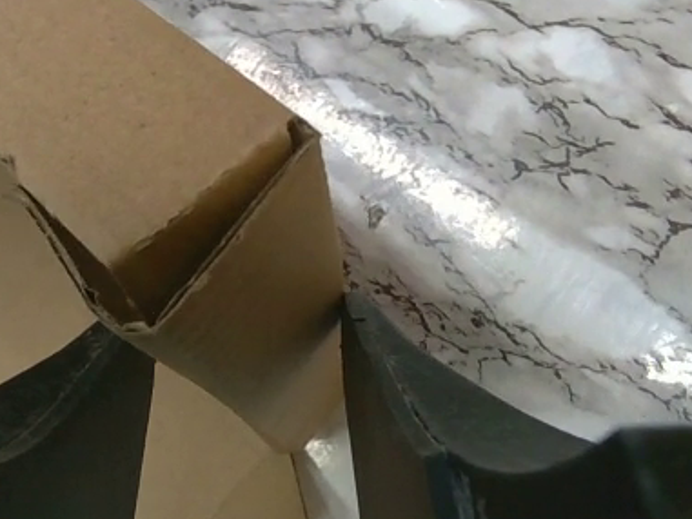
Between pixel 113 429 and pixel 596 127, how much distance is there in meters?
0.149

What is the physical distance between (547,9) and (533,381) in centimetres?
10.4

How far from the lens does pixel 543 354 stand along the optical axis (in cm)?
19.5

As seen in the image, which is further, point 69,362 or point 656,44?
point 656,44

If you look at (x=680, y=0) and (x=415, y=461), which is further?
(x=680, y=0)

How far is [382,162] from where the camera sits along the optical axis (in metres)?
0.213

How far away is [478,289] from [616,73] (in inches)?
2.73

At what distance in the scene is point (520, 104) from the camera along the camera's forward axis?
20.4 centimetres

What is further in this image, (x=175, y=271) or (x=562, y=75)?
(x=562, y=75)

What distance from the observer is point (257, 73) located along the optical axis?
0.745 feet

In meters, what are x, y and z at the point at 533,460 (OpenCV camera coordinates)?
(0.017, 0.018, 0.069)

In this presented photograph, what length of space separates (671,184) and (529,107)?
0.136ft

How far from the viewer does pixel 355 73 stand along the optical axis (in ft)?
0.715

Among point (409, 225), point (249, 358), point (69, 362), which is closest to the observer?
point (69, 362)

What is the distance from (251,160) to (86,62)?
28 mm

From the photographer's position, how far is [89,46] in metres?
0.095

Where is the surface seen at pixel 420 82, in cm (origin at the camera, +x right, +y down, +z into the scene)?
(2.2, -5.3, 21.2)

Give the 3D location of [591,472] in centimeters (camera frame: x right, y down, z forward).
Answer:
(1.3, 1.2, 4.1)

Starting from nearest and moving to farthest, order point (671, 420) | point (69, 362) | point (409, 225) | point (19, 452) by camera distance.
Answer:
point (19, 452)
point (69, 362)
point (671, 420)
point (409, 225)

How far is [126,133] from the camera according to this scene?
0.290 feet

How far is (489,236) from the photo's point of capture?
202mm

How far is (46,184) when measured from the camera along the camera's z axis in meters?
0.084

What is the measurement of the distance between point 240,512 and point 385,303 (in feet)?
0.240
